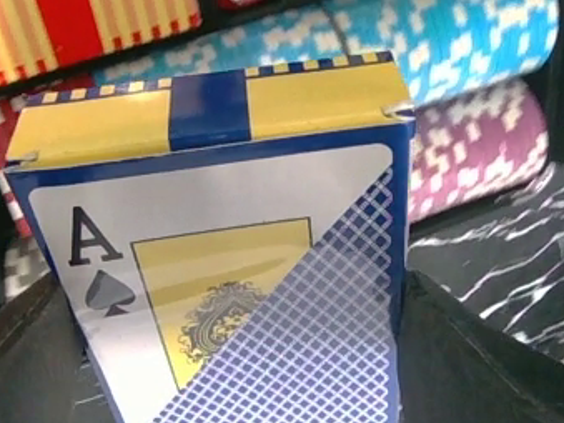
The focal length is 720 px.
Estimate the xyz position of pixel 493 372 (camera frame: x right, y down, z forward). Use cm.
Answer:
(2.6, 2.0, 9.0)

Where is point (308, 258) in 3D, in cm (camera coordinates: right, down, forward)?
(0.4, 0.8, 12.6)

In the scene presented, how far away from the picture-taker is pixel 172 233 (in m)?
0.119

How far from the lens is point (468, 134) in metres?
0.236

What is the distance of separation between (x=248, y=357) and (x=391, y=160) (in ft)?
0.169

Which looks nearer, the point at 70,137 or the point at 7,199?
the point at 70,137

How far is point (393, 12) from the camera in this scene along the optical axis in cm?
20.3

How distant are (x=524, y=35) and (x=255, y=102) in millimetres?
132

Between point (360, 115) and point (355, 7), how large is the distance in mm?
105

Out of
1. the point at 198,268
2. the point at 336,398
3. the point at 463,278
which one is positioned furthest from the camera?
the point at 463,278

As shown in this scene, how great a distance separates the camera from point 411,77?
0.680ft

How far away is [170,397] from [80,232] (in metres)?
0.047

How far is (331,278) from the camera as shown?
12.9 cm

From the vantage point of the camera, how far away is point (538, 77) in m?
0.237

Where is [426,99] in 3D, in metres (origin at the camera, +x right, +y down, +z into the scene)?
(0.043, -0.034, 0.216)

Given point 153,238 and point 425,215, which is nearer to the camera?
point 153,238

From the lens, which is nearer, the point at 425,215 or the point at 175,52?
the point at 175,52

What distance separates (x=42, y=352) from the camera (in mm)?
108

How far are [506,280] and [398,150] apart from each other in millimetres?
264

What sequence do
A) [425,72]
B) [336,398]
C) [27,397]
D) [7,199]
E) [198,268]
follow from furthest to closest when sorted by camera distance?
[425,72] > [7,199] > [336,398] > [198,268] > [27,397]

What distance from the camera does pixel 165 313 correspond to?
132mm

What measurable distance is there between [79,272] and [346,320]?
5.0cm

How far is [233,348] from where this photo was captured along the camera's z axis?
0.139 m
